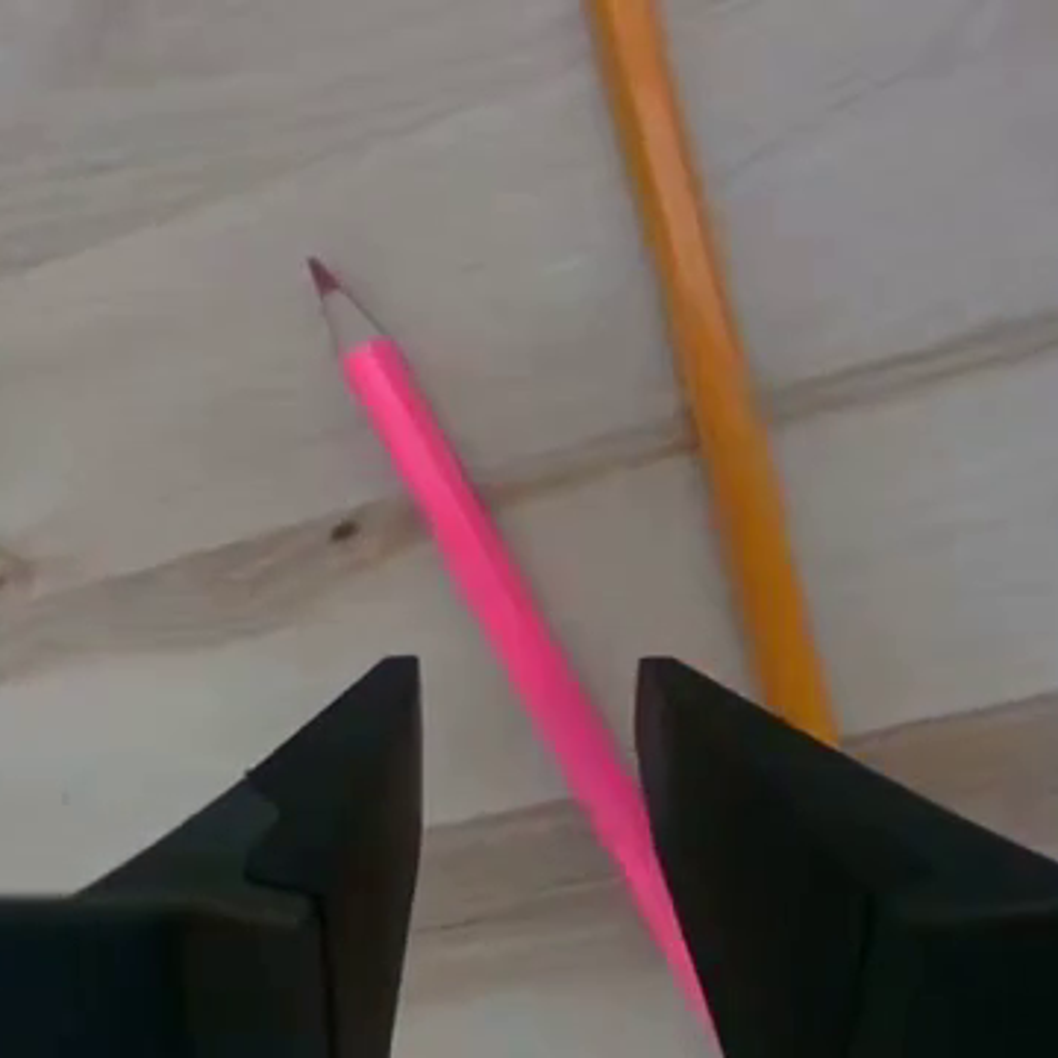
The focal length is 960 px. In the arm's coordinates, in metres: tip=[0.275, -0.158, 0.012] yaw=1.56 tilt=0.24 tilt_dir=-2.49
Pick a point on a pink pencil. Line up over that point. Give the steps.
Pink pencil: at (492, 589)
Where the gripper would land: (542, 651)
Error right in the picture ≈ -0.007 m
Error up in the picture ≈ 0.009 m
Picture right, in the arm's axes = (cos(yaw), sin(yaw)) = (cos(1.56), sin(1.56)) = (0.011, 1.000)
Picture up, in the arm's axes = (-sin(yaw), cos(yaw)) = (-1.000, 0.011)
Move = error right × picture right + error up × picture up = -0.007 × (0.011, 1.000) + 0.009 × (-1.000, 0.011) = (-0.009, -0.007) m
Target = tip + move = (0.275, -0.158) + (-0.009, -0.007) = (0.266, -0.165) m
Distance to move = √((-0.009)² + (-0.007)²) = 0.011 m
Lined up before the move (within 0.02 m)? 0.011 < 0.02, so yes
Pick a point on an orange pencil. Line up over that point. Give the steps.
Orange pencil: at (736, 442)
Where the gripper would land: (542, 651)
Error right in the picture ≈ 0.025 m
Error up in the picture ≈ 0.029 m
Picture right, in the arm's axes = (cos(yaw), sin(yaw)) = (cos(1.56), sin(1.56)) = (0.011, 1.000)
Picture up, in the arm's axes = (-sin(yaw), cos(yaw)) = (-1.000, 0.011)
Move = error right × picture right + error up × picture up = 0.025 × (0.011, 1.000) + 0.029 × (-1.000, 0.011) = (-0.029, 0.025) m
Target = tip + move = (0.275, -0.158) + (-0.029, 0.025) = (0.246, -0.133) m
Distance to move = √((-0.029)² + 0.025²) = 0.038 m
Lined up before the move (within 0.02 m)? 0.038 ≥ 0.02, so no
